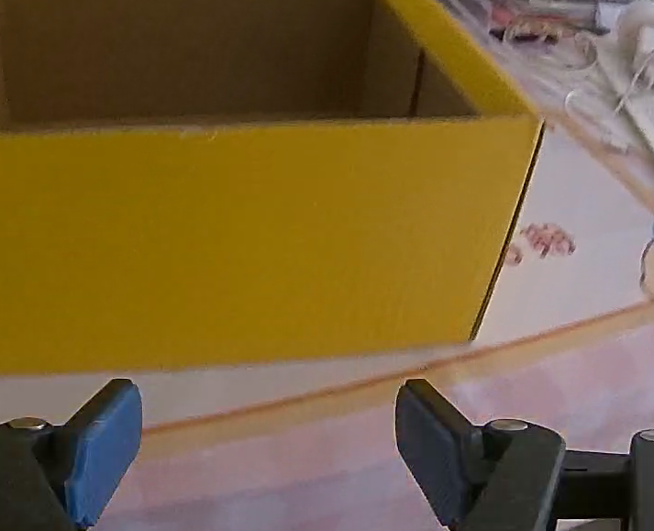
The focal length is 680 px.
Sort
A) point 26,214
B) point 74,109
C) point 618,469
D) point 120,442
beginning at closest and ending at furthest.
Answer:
point 618,469, point 120,442, point 26,214, point 74,109

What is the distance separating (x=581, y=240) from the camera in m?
0.378

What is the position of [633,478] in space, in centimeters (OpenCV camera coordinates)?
(4.1, 2.8, 8.1)

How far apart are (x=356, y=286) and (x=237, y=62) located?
21.0 cm

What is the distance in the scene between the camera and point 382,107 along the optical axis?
1.316 feet

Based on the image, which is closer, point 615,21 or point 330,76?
point 330,76

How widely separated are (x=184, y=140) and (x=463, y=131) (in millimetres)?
92

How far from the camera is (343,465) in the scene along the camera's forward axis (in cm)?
25.8

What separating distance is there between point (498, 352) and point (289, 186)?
0.141 meters

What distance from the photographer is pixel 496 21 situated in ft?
2.010

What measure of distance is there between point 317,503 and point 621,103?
0.407 m

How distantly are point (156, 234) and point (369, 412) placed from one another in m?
0.115

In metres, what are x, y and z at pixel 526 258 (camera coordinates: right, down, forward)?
(0.108, -0.003, 0.361)

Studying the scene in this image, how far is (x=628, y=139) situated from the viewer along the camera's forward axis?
47.5 cm

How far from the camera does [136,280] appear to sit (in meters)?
0.240

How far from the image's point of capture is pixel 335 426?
27.1 centimetres

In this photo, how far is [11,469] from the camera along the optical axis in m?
0.078

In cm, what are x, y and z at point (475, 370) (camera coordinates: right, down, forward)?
(6.7, 4.7, 30.0)

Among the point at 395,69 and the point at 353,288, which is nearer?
the point at 353,288

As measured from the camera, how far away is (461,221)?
0.835 feet

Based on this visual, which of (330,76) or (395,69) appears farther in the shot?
(330,76)

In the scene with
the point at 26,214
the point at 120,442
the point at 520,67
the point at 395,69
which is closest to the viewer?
the point at 120,442

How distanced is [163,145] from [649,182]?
0.357 meters
